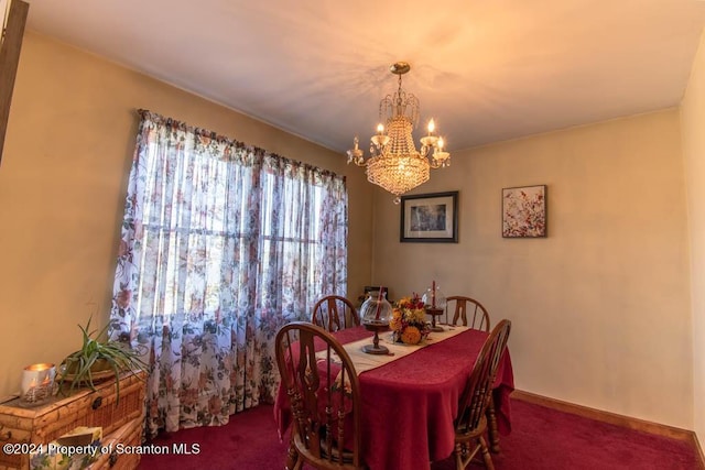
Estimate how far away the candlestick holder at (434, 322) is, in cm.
241.2
